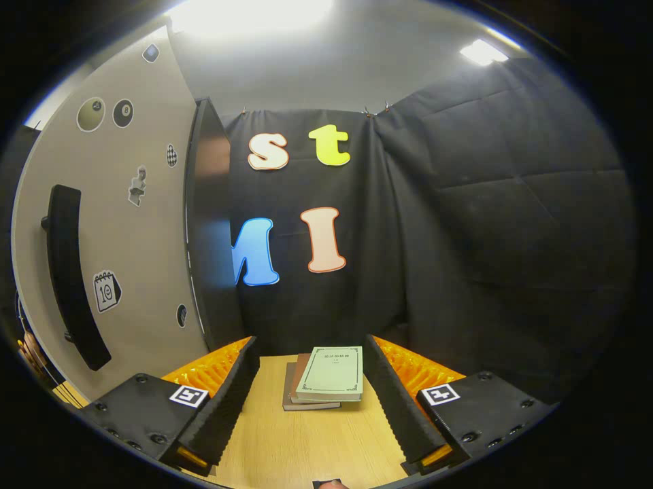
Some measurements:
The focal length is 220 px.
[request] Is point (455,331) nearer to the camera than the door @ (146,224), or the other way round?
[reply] The door @ (146,224), by the look of it.
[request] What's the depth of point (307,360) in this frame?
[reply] Somewhere near 0.626 m.
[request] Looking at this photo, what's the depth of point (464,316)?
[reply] The camera is 0.555 m from point (464,316).
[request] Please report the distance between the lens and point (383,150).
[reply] 0.898 m, roughly.
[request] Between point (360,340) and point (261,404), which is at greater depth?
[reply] The farther one is point (360,340).
